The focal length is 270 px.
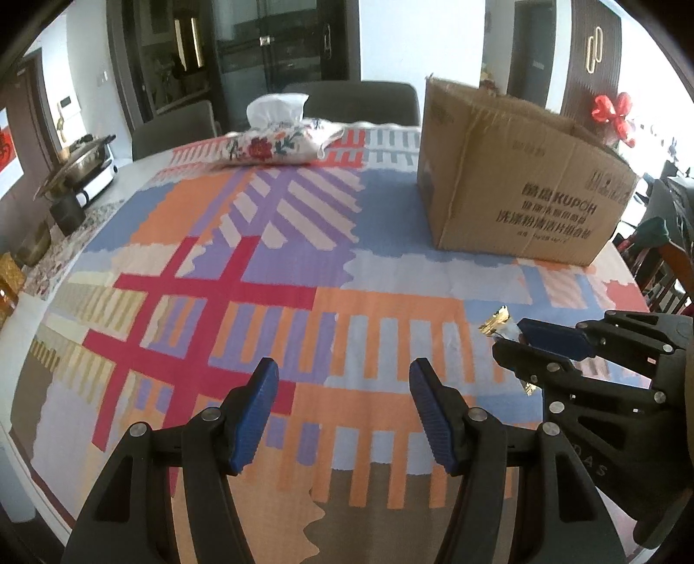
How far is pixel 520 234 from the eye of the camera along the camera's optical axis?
0.22 metres

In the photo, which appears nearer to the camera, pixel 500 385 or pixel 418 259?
pixel 500 385

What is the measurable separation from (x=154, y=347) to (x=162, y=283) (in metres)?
0.08

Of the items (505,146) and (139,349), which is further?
(139,349)

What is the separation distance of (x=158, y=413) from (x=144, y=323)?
99 millimetres

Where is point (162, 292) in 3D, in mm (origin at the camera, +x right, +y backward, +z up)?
(-191, -235, 3)

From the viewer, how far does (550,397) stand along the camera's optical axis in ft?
0.28

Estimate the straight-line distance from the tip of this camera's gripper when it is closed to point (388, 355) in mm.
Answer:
67

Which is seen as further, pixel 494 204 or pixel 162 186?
pixel 162 186

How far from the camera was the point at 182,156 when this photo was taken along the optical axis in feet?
1.63

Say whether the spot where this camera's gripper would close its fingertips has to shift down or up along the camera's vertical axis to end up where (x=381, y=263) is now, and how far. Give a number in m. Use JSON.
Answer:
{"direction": "up", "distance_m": 0.064}

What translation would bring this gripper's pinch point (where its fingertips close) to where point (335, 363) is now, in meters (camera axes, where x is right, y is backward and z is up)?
(-0.005, -0.056, -0.014)

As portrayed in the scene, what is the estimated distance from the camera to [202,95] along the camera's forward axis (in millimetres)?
1741

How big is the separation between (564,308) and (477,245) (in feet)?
0.39

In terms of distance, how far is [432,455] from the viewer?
141mm

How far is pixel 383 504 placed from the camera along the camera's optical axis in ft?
0.41

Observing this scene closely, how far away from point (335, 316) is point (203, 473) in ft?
0.54

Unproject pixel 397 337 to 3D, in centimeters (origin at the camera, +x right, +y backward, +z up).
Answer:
(4.0, -19.7, -3.2)

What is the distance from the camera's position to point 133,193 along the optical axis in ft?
1.40

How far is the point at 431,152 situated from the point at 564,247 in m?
0.18

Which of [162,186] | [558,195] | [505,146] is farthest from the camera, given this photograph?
[162,186]

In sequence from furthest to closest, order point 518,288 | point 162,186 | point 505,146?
point 162,186 > point 518,288 > point 505,146

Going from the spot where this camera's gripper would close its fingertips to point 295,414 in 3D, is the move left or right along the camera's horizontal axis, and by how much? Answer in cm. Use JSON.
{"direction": "left", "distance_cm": 3.2}

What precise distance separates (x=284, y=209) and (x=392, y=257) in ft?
0.49

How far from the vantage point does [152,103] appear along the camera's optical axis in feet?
3.82

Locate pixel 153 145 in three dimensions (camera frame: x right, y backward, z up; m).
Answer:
(-0.664, -0.643, 0.520)

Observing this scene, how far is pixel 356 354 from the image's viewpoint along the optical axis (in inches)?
7.47
